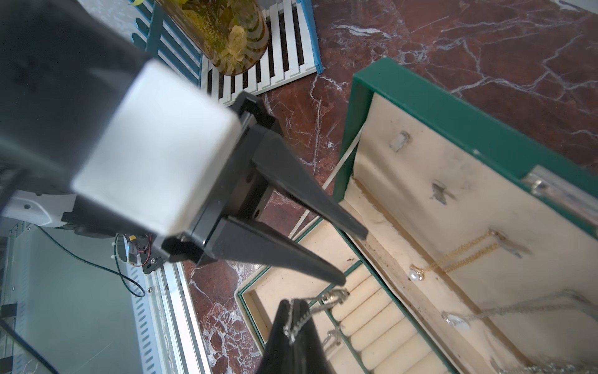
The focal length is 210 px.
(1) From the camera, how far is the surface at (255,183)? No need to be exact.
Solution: About 15 cm.
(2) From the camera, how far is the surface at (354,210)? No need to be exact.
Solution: About 27 cm.
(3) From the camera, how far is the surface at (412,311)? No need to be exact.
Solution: About 21 cm.
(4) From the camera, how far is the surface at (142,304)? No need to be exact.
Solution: About 40 cm.
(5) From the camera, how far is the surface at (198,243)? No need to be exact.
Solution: About 11 cm.
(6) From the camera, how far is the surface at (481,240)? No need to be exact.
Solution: About 14 cm.
